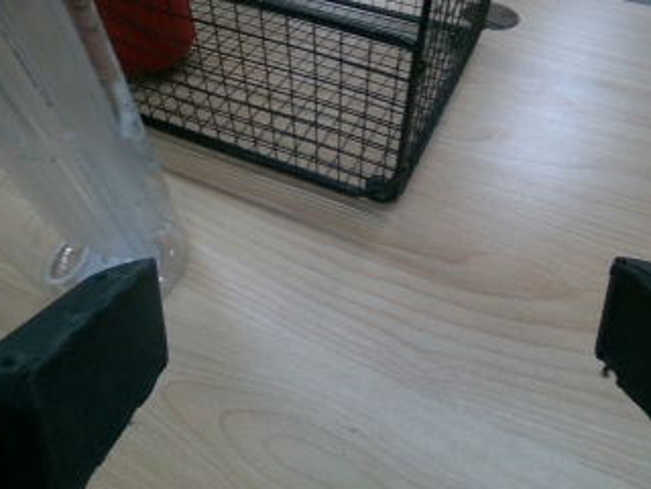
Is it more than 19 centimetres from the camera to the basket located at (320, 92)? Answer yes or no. yes
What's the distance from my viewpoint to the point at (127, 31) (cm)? 29.2 centimetres
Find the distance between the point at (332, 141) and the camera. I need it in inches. 11.2 inches
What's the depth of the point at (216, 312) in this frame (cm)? 21.6 centimetres
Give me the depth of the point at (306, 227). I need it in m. 0.246 metres
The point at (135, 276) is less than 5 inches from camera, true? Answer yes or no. yes
